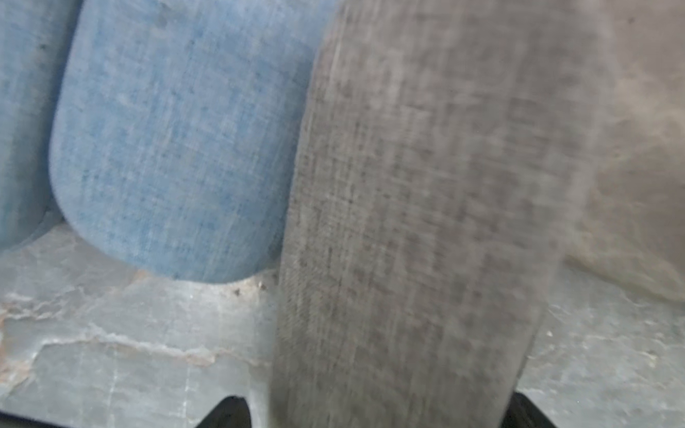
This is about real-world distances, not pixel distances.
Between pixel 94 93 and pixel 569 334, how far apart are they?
16.2 centimetres

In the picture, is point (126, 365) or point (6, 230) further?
point (126, 365)

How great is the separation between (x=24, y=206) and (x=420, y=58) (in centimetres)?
9.8

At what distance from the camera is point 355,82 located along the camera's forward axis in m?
0.066

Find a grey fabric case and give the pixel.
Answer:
[424, 200]

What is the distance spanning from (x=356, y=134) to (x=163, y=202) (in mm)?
51

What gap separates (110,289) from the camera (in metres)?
0.126

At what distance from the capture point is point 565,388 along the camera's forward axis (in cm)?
12.7

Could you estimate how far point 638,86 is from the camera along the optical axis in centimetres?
7.9

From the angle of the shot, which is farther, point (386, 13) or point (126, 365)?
point (126, 365)

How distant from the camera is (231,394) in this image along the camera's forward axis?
0.428 feet

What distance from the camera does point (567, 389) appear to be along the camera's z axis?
0.127 meters

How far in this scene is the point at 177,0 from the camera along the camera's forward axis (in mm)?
78

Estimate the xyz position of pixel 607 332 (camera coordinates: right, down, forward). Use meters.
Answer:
(0.102, 0.043, 0.124)

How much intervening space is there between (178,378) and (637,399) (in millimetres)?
176

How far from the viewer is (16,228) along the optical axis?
0.092 m

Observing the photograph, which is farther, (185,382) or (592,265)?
(185,382)

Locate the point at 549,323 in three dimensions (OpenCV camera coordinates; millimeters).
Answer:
(79, 38, 124)
